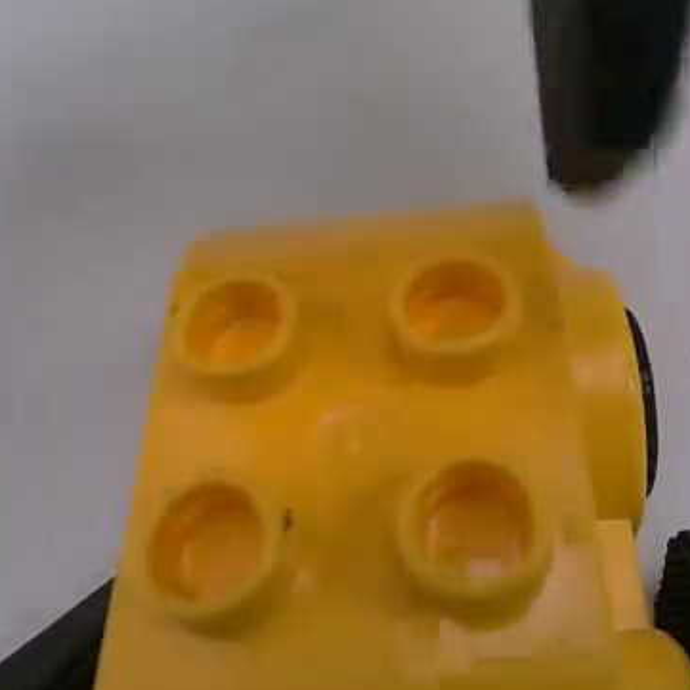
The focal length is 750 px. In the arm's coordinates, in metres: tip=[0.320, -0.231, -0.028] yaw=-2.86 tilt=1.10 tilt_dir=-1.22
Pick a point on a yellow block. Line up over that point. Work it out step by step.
Yellow block: at (343, 513)
Going straight down, the gripper lands at: (429, 580)
Gap right in the picture ≈ 0.000 m
Gap up in the picture ≈ -0.009 m, after correcting for the viewing angle (in raw pixels, the point is above the landing spot)
Picture right, in the arm's axes = (cos(yaw), sin(yaw)) = (cos(-2.86), sin(-2.86)) = (-0.961, -0.278)
Picture up, in the arm's axes = (-sin(yaw), cos(yaw)) = (0.278, -0.961)
Move = gap right · picture right + gap up · picture up = 0.000 · (-0.961, -0.278) + (-0.009) · (0.278, -0.961) = (-0.003, 0.009) m
Goal = tip + move = (0.320, -0.231) + (-0.003, 0.009) = (0.317, -0.222) m
Distance to move = √((-0.003)² + 0.009²) = 0.009 m
Lined up to begin with (within 0.02 m)? 0.009 < 0.02, so yes
